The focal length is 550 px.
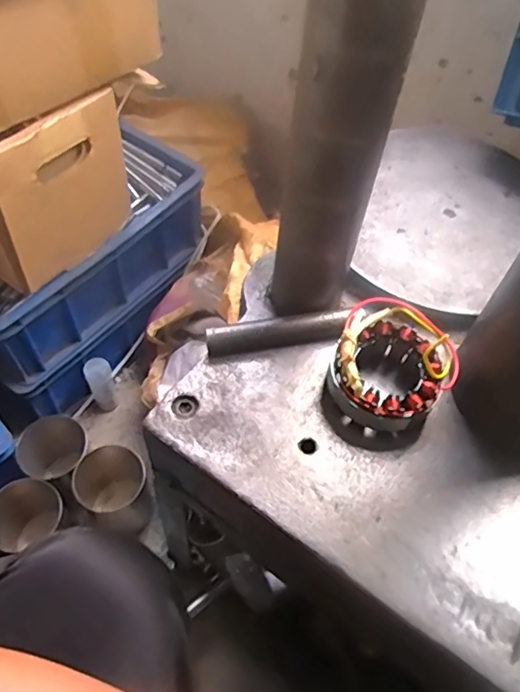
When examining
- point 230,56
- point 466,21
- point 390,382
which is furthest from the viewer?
point 230,56

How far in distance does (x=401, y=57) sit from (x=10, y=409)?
0.775 m

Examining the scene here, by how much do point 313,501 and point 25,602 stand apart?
0.674 feet

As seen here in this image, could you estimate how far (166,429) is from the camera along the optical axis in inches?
16.93

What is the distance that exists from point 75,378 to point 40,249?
0.814 feet

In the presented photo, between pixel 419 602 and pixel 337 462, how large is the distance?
10.9cm

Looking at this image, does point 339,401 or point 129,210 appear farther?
point 129,210

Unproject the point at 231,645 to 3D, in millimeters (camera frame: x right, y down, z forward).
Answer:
(-39, 400, 738)

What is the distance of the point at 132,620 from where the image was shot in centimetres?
36.3

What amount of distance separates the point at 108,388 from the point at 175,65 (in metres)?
0.745

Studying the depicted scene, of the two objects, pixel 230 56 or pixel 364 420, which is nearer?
pixel 364 420

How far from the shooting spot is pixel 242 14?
1.223 metres

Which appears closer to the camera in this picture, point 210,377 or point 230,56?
point 210,377

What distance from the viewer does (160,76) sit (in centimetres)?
119.7

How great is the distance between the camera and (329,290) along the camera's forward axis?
478 millimetres

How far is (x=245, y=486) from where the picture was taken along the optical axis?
1.340 ft

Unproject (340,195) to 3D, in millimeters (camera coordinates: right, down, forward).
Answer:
(57, -106, 390)

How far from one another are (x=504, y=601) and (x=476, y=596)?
0.019 meters

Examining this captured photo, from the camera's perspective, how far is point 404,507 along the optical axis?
16.09 inches

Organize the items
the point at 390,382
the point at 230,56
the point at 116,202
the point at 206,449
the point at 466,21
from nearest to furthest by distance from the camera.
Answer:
1. the point at 206,449
2. the point at 390,382
3. the point at 116,202
4. the point at 466,21
5. the point at 230,56

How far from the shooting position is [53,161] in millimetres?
595

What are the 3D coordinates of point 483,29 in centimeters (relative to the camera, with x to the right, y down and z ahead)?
(33.6, -47.5, 83.1)

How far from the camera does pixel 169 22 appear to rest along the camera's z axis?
3.781ft
